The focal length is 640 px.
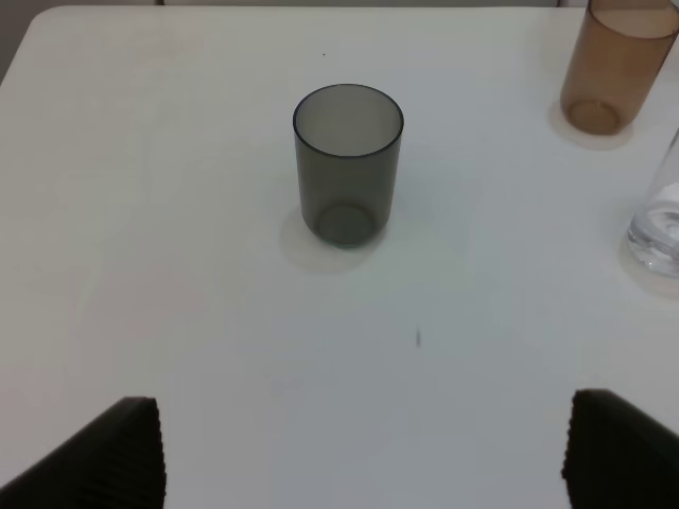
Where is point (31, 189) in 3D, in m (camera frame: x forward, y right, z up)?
(0.503, -0.237, 0.046)

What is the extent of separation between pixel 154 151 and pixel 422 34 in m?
0.293

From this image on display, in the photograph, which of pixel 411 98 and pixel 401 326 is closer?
pixel 401 326

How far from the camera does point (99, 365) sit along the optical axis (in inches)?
15.76

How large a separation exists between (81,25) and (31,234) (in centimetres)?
27.9

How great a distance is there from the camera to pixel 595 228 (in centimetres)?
48.0

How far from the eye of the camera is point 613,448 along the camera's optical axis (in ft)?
0.329

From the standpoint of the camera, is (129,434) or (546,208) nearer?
(129,434)

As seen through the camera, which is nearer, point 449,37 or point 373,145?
point 373,145

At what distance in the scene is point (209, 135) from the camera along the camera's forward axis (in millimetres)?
543

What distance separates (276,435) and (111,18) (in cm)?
48.5

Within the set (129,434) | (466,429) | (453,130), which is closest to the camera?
(129,434)

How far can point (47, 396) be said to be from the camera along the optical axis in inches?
15.27

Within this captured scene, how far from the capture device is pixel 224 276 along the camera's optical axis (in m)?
0.447

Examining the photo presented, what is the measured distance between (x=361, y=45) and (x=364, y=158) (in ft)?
0.955

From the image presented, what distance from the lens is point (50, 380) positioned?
395mm

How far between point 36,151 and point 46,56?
13.9cm

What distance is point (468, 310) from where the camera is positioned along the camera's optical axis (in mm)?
429

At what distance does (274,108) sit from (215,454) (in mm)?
313

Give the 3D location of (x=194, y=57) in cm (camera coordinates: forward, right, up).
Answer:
(61.7, -13.6, 18.2)

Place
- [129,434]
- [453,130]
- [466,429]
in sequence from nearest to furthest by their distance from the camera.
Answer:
[129,434], [466,429], [453,130]

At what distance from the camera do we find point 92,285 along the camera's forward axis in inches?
17.35

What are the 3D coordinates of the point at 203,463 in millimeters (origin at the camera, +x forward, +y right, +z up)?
(361, -75, -119)
